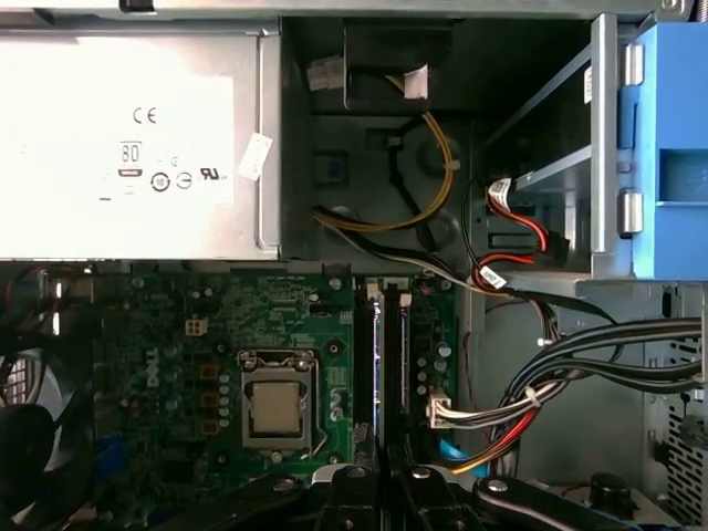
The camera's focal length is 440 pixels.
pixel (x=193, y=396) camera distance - 291 mm
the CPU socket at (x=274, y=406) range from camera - 286 mm
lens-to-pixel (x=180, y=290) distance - 291 mm
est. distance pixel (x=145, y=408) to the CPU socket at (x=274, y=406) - 88 mm
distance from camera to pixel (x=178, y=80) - 147 mm
